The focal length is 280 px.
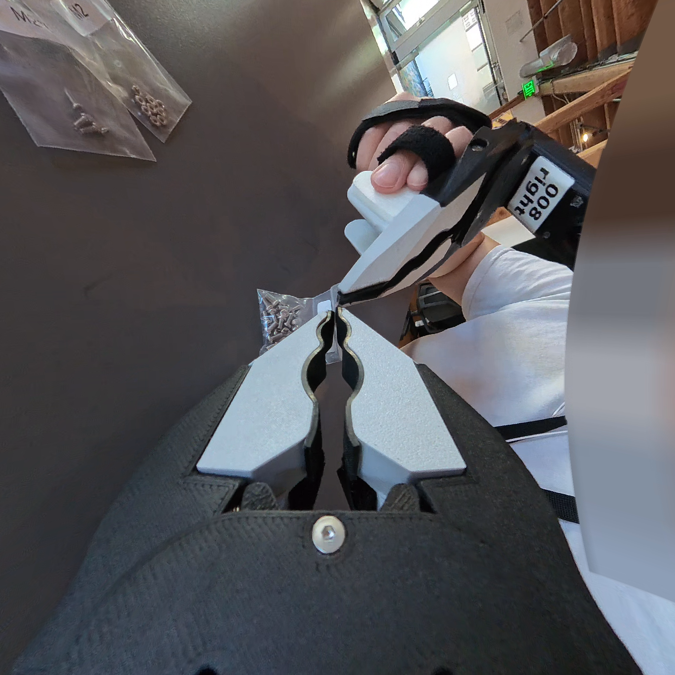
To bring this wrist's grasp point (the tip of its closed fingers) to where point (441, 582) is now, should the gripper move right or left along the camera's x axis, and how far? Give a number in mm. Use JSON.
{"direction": "right", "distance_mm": 17}

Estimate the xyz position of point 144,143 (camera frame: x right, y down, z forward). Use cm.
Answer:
(-8.2, -8.2, 12.1)

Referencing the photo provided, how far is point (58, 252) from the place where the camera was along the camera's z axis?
3.47 inches

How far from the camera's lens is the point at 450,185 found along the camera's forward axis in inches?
5.56

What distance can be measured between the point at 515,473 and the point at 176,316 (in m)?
0.122

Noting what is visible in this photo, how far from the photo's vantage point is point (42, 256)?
0.279 feet

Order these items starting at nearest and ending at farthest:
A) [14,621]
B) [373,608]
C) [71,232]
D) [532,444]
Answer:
[373,608]
[14,621]
[71,232]
[532,444]

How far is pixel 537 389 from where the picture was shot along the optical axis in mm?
250

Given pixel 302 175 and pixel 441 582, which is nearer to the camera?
pixel 441 582

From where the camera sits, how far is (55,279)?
0.086 metres

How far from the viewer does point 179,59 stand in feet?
0.487

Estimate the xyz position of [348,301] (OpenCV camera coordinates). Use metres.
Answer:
(0.006, -0.019, 0.151)

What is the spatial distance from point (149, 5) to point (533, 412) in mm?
359

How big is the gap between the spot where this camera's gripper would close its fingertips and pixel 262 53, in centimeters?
21.9

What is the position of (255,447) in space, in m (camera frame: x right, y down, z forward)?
(-0.020, 0.027, 0.069)

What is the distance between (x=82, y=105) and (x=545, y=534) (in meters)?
0.188

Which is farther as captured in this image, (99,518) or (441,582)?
(99,518)

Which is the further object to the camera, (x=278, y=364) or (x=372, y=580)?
(x=278, y=364)

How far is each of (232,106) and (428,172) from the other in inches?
4.95

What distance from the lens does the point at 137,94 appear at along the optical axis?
12.3 cm

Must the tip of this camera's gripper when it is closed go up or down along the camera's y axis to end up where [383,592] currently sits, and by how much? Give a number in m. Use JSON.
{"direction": "down", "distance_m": 0.054}

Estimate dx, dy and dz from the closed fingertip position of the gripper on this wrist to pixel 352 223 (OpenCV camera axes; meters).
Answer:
(0.011, -0.066, 0.047)

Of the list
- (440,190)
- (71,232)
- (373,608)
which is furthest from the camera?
(440,190)

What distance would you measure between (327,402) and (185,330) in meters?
0.093

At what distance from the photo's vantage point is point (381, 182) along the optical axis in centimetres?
15.7

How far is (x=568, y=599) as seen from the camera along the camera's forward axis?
4.6 centimetres

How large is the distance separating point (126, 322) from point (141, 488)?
0.061 meters
